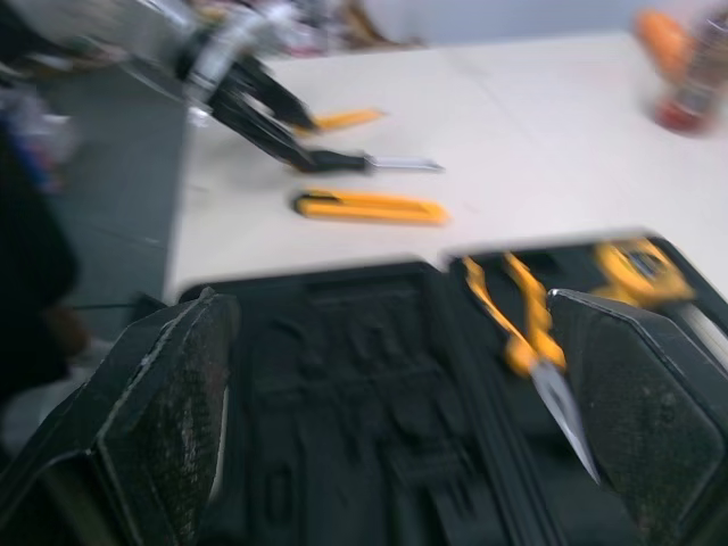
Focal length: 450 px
Q1. How much is the distance from pixel (296, 321) to pixel (543, 480) (centimetres)?
A1. 17.8 cm.

Q2. How much is the distance from pixel (635, 379) to pixel (233, 414) (centimetres)?
A2. 23.5 cm.

Q3. How much is the distance from pixel (614, 419) to pixel (224, 338) (centimetres)?
A3. 7.3 cm.

Q4. From the camera's viewpoint, is pixel (224, 338) closer in than pixel (570, 258)? Answer yes or no.
A4. Yes.

